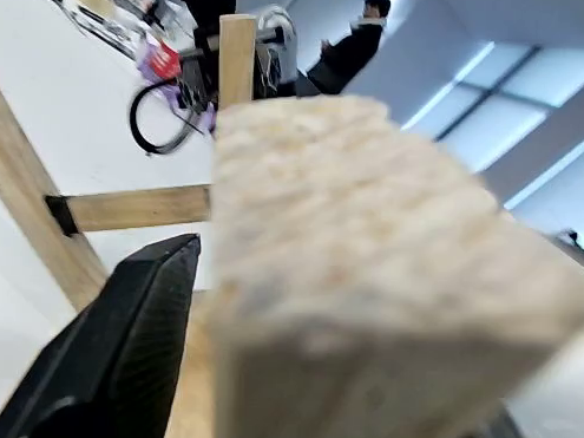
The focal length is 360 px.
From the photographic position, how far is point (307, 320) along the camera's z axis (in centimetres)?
5.1

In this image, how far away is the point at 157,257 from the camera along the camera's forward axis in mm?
73

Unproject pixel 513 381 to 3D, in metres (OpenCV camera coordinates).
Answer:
(0.033, 0.024, 0.055)

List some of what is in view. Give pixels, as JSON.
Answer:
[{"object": "short crossbar", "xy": [137, 209]}]

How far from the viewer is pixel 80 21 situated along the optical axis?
80.6 centimetres

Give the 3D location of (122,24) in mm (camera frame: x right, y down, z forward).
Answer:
(-474, -542, 986)

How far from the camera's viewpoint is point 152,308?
0.208 ft

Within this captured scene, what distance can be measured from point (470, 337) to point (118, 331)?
0.054 m

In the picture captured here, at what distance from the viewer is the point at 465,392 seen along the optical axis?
0.054 m

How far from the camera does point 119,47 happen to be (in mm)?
886

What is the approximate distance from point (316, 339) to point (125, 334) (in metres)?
0.031

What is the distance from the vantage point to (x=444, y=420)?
5.5 cm

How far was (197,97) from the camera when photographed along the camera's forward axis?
0.292m

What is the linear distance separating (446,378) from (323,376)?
0.72 inches
